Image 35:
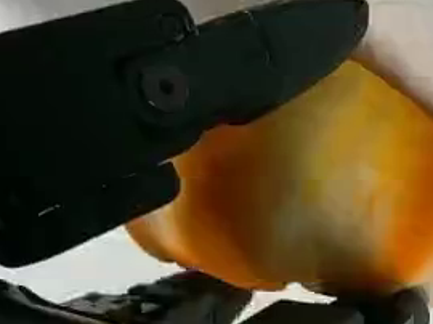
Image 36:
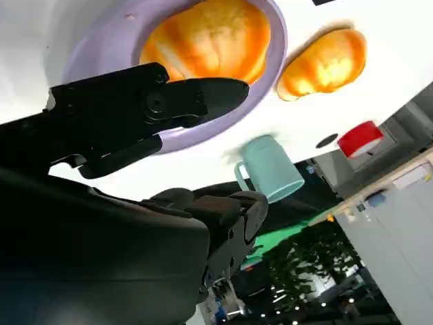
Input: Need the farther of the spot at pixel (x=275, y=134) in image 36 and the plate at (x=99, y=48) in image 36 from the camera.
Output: The spot at pixel (x=275, y=134) in image 36.
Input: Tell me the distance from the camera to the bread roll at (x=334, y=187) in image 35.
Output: 13.3 centimetres.
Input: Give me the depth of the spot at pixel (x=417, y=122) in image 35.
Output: 14.3 centimetres.
